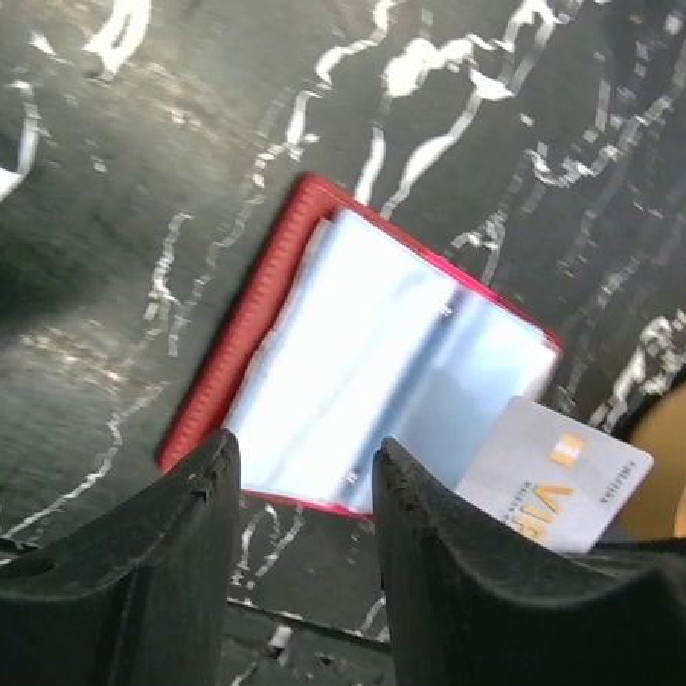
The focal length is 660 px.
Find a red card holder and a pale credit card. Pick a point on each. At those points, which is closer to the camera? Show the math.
Red card holder: at (317, 197), depth ≈ 19.9 cm
Pale credit card: at (555, 473), depth ≈ 22.6 cm
Compare the depths: 19.9 < 22.6
Closer to the camera: red card holder
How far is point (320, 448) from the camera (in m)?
0.232
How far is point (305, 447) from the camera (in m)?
0.227
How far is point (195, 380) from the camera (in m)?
0.204
